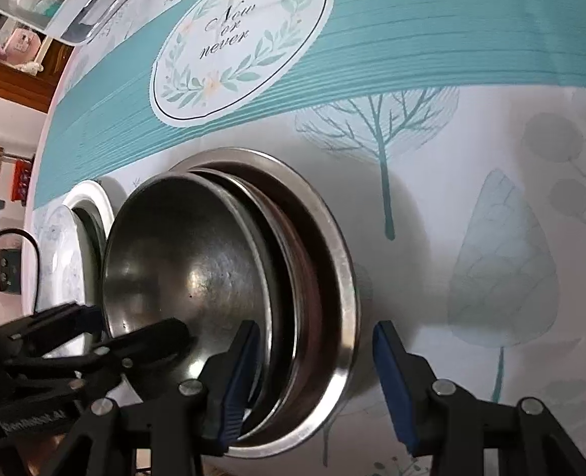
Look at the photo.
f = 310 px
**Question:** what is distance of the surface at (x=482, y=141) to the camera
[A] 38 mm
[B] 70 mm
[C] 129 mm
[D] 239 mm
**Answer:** C

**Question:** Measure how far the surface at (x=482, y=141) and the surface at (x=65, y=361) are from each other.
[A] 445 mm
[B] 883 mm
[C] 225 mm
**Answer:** C

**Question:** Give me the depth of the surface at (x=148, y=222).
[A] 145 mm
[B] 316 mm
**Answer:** A

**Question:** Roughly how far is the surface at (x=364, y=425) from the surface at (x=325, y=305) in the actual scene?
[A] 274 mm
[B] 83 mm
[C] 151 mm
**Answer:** B

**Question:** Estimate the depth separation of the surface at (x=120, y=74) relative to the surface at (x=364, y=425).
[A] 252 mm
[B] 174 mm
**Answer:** B

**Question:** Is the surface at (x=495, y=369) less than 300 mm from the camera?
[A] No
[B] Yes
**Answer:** B

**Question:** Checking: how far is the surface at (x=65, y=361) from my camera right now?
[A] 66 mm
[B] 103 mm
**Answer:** B

